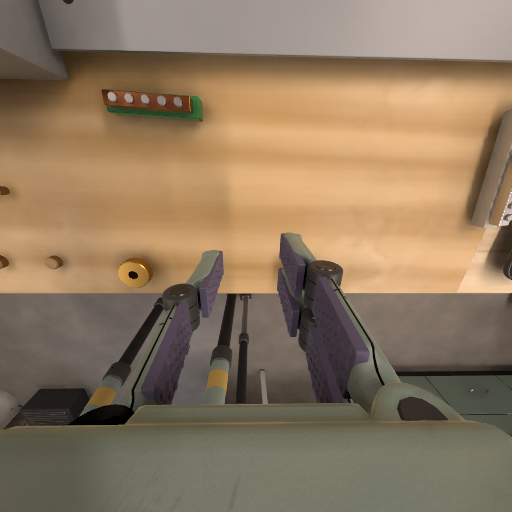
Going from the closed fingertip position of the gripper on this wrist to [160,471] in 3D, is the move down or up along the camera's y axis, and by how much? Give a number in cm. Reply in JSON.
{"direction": "down", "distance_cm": 1.6}

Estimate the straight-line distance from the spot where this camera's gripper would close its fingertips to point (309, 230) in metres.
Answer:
0.103

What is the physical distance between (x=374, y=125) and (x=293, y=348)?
1495 mm

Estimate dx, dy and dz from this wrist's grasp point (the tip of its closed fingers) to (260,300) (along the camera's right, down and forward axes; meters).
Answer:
(0.031, 0.264, 1.158)

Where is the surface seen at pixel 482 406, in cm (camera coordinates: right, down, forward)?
(136.9, 91.0, 125.6)

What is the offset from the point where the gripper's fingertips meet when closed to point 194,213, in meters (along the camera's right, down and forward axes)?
(-0.056, -0.052, 0.069)

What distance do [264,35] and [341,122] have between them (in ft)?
0.267

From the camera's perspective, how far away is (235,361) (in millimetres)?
1491

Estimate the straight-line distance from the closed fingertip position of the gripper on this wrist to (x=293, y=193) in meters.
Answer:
0.101

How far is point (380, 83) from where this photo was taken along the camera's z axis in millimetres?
162

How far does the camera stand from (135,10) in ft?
0.434

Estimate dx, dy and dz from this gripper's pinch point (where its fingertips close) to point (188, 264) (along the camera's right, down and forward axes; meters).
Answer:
(-0.068, -0.003, 0.090)

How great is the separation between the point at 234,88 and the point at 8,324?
2.026m

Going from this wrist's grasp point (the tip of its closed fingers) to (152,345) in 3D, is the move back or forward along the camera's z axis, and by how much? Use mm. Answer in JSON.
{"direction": "back", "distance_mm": 59}

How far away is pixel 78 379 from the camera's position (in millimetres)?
1533

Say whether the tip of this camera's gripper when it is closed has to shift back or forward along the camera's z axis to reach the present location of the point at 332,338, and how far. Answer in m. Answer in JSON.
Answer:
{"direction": "back", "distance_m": 0.066}

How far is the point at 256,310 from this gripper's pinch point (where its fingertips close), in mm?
1234

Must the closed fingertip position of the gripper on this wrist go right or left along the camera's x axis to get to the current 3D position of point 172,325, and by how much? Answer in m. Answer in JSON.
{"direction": "left", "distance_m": 0.027}

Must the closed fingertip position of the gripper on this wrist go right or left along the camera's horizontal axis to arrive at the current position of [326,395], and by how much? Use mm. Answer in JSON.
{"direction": "right", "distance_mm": 27}

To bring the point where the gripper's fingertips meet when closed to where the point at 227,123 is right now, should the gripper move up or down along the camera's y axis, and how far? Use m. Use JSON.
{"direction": "up", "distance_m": 0.120}
